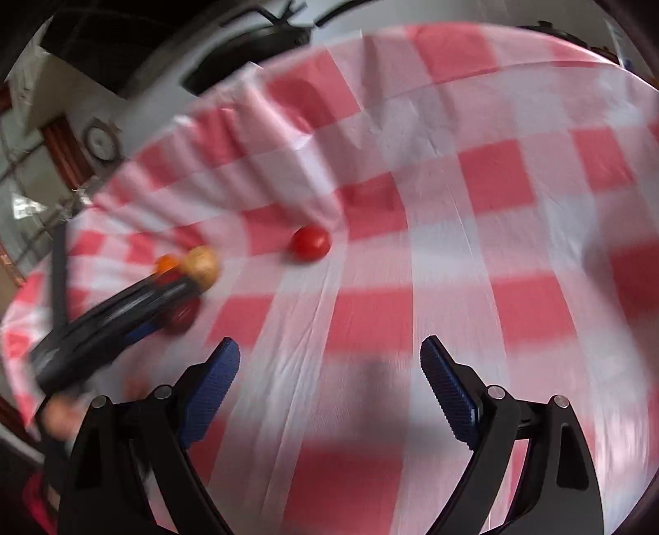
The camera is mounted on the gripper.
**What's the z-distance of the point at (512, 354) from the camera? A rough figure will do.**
approximately 0.11 m

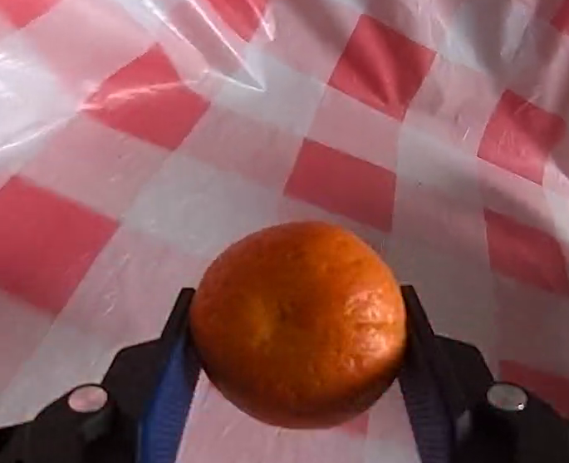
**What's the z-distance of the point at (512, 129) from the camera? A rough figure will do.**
approximately 0.33 m

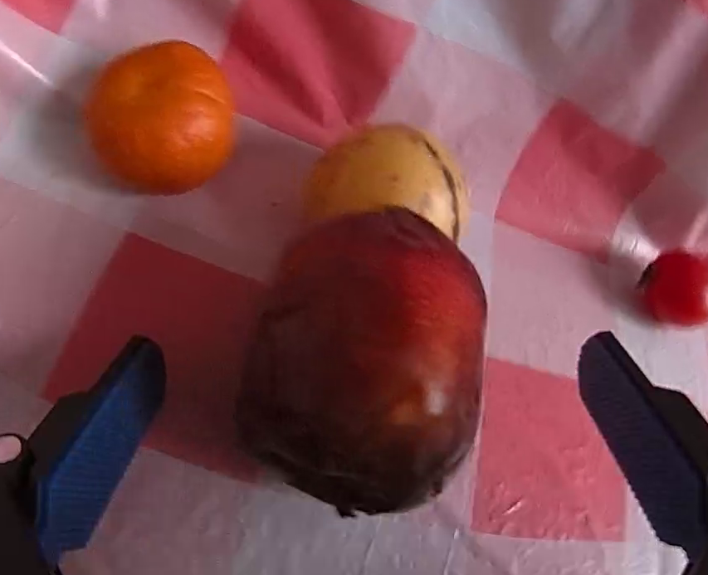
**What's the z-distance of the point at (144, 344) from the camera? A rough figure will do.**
approximately 0.10 m

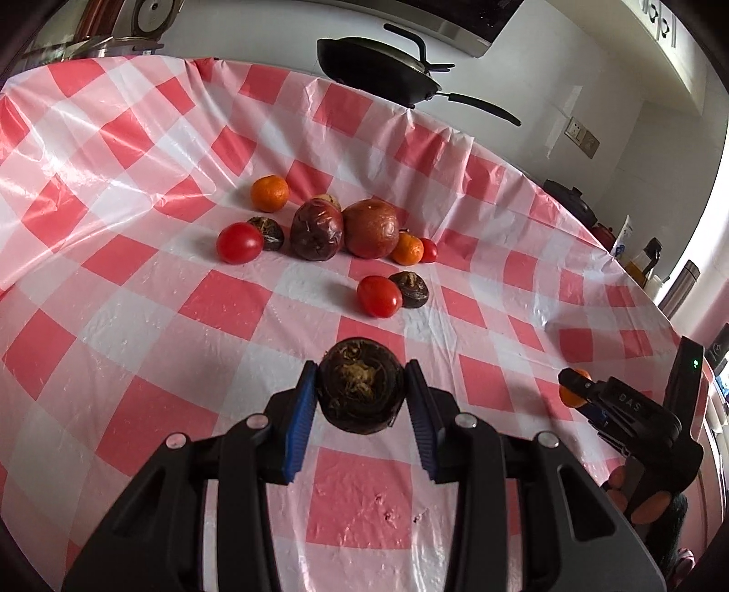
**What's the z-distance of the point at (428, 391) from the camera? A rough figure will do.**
approximately 0.09 m

